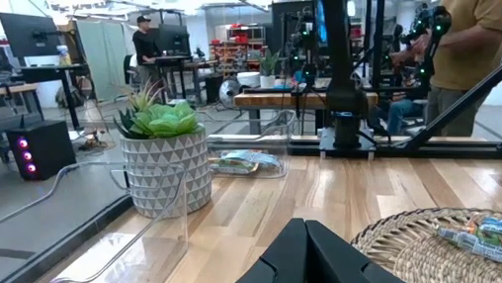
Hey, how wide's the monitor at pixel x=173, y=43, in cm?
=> Approximately 43.3 cm
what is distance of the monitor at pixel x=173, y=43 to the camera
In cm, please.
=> Approximately 484.3 cm
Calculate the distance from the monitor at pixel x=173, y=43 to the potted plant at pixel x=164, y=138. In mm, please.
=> Approximately 5036 mm
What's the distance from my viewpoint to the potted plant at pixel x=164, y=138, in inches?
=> Approximately 18.5 in
